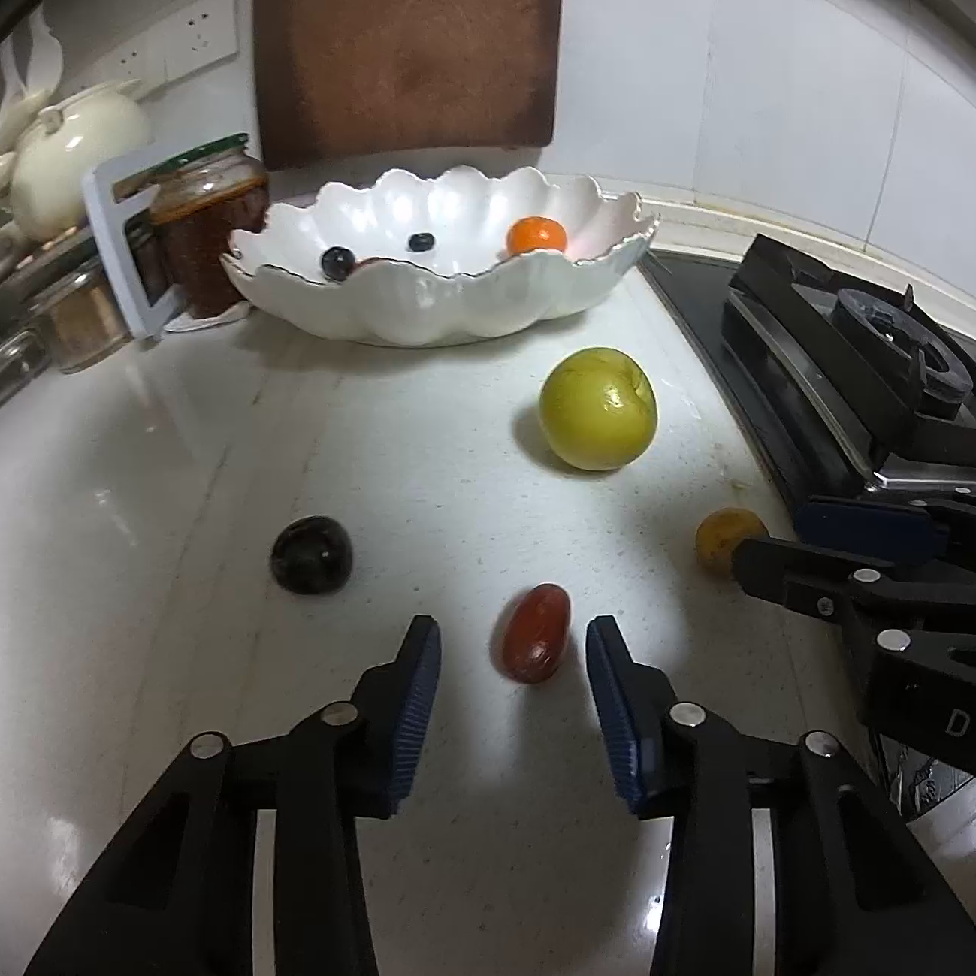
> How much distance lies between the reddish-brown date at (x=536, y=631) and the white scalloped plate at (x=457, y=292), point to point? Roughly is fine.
About 14 cm
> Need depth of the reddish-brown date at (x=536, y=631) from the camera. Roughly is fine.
About 13 cm
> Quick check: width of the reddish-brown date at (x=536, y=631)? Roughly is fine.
About 2 cm
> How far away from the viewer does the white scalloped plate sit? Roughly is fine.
About 18 cm
